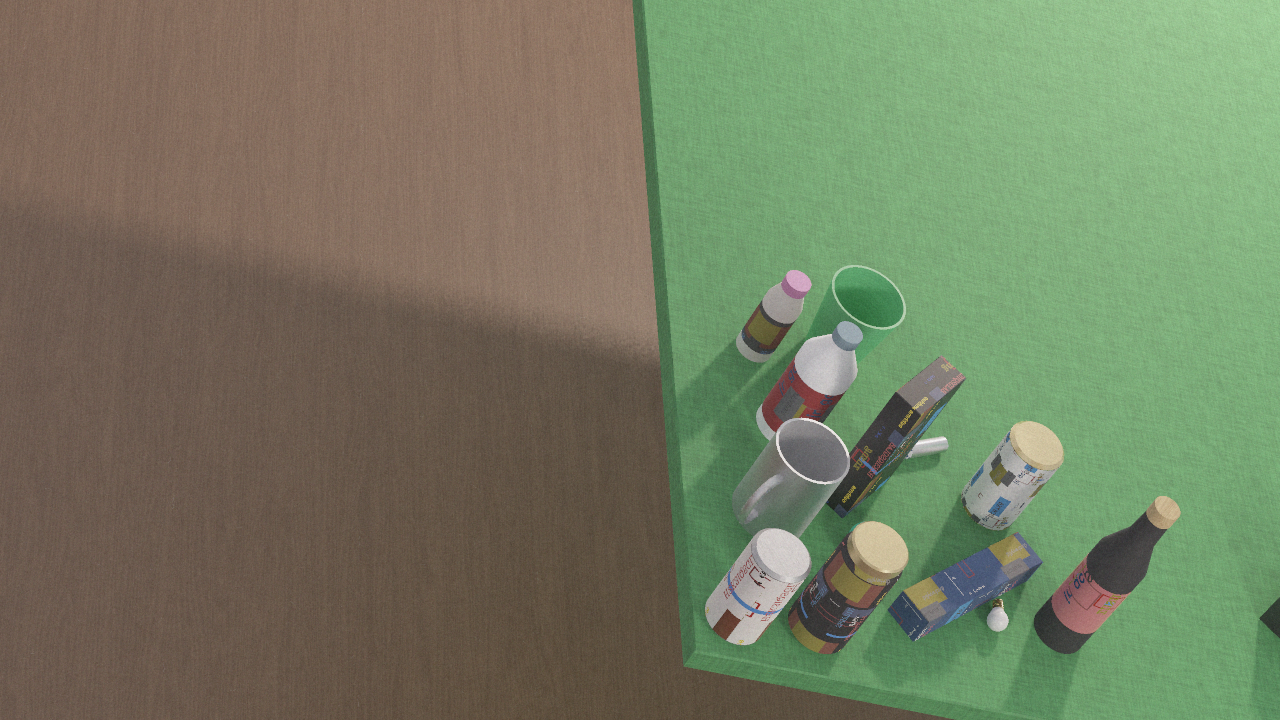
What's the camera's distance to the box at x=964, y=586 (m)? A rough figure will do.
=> ~3.2 metres
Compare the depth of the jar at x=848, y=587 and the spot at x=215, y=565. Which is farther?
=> the spot at x=215, y=565
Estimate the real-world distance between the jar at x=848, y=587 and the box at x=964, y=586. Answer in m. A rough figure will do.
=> ~0.2 metres
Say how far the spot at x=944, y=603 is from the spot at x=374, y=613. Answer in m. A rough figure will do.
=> ~1.0 metres
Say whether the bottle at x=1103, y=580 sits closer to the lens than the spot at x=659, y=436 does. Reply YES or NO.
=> YES
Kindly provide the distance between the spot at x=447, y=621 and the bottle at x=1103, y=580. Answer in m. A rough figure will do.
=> ~1.0 metres
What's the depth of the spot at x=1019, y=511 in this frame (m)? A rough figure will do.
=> ~3.3 metres
